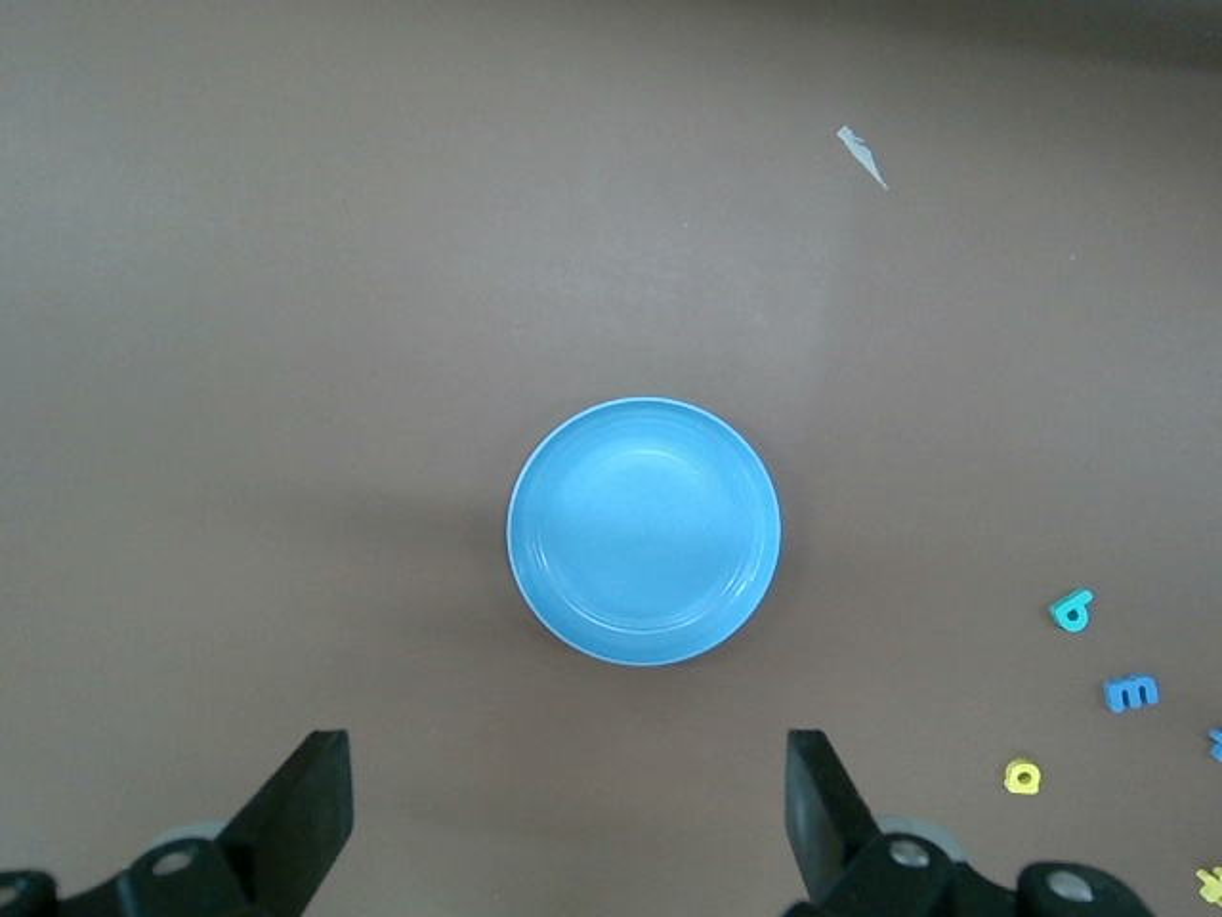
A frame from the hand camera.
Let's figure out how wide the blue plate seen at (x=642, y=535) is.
19.6 cm.
